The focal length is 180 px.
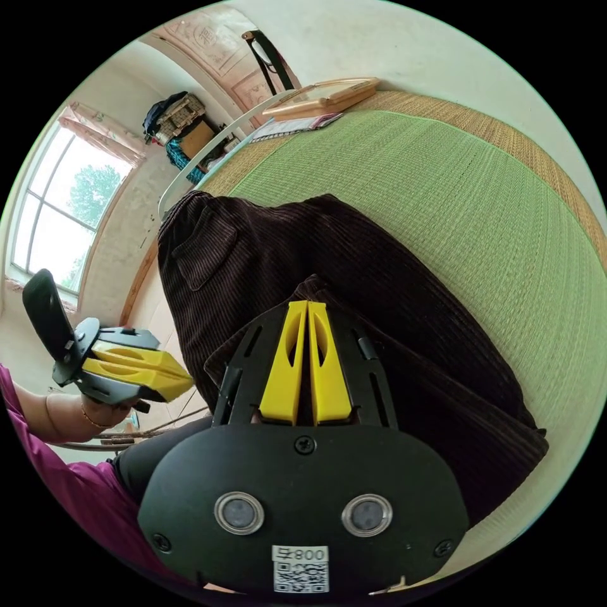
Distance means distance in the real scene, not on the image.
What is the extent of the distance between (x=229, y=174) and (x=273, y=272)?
0.646m

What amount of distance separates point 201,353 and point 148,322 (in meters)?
2.938

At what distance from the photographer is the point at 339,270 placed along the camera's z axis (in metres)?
0.240

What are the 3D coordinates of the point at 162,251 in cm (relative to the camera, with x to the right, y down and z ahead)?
(-44.1, -17.4, 42.1)

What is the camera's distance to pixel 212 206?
1.318ft

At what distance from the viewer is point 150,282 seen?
2.530 metres

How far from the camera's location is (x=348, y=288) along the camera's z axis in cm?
23.1

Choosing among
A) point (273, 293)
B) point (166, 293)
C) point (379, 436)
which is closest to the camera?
point (379, 436)

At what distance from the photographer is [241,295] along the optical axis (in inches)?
12.15

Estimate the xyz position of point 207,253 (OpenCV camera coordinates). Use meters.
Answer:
(-0.244, -0.137, 0.384)

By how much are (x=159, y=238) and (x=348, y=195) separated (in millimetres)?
562

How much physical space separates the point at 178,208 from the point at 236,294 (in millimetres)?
417

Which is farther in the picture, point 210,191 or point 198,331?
point 210,191

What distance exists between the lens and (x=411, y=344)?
0.187m

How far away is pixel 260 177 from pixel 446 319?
603 millimetres

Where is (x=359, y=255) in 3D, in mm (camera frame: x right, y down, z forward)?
(70, -73, 231)

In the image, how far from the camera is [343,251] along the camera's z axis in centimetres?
24.2

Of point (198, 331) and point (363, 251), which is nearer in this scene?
point (363, 251)

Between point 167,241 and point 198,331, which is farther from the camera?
point 167,241

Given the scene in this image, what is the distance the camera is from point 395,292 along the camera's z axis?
0.661ft

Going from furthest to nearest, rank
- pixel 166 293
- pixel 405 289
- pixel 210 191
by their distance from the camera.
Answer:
pixel 210 191 > pixel 166 293 > pixel 405 289

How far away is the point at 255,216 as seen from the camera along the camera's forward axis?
0.330 metres

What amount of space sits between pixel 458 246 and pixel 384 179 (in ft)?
0.656
